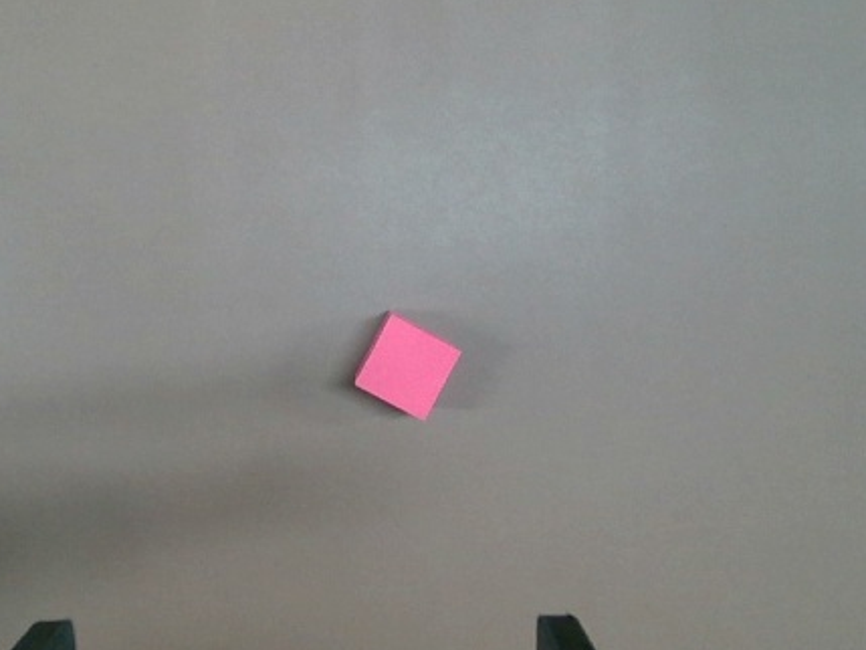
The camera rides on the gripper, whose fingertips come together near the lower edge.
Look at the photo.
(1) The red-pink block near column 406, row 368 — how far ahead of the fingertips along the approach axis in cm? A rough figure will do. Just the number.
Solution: 42
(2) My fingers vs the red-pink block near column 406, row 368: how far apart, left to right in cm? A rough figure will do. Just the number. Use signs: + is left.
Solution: -5
